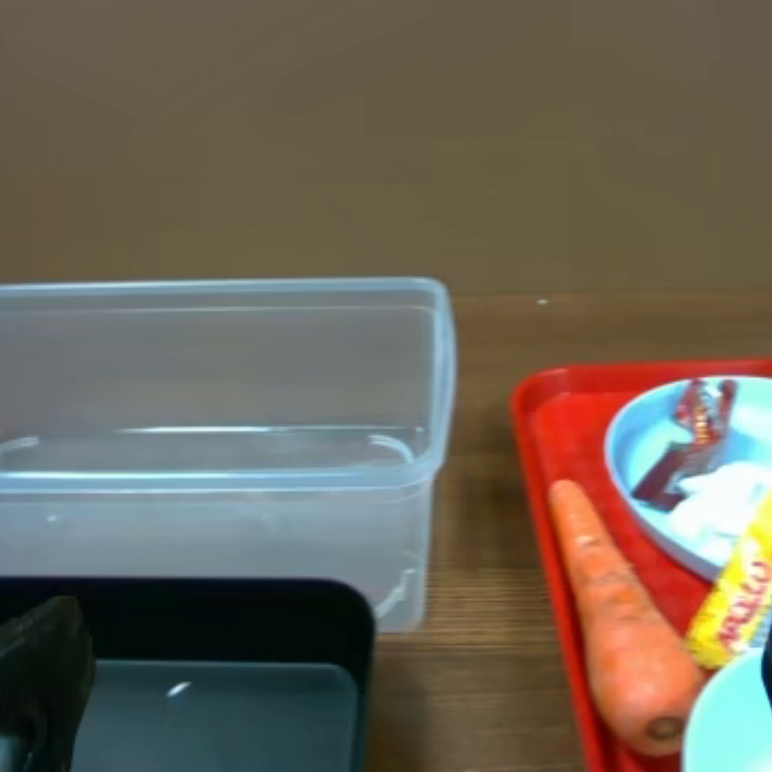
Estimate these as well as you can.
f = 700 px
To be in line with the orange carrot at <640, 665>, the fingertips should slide 72 millimeters to the right.
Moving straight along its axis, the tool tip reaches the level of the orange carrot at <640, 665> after 103 millimeters.
